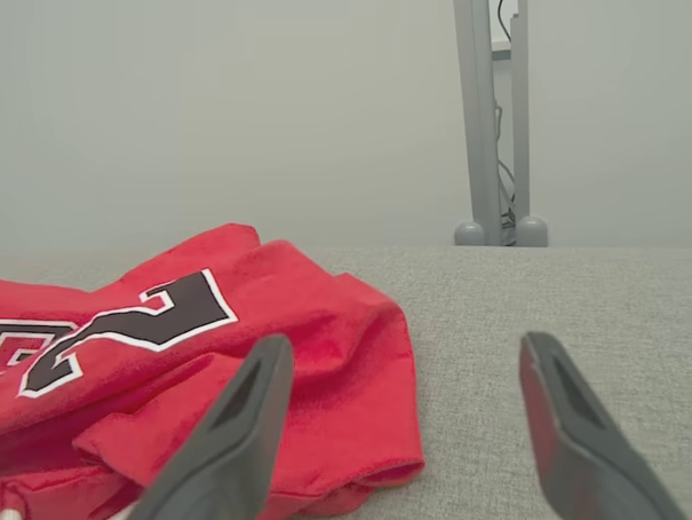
Pixel [362, 250] — depth, in cm?
40.9
Pixel [231, 0] — depth, in cm?
66.6
Pixel [102, 83] — depth, in cm?
76.7
The jersey at [9, 383] — depth, in cm?
21.2
Pixel [215, 289] — depth, in cm?
23.6
Pixel [88, 215] — depth, in cm?
88.3
Which is farther out, pixel [418, 469] or pixel [5, 244]?
pixel [5, 244]
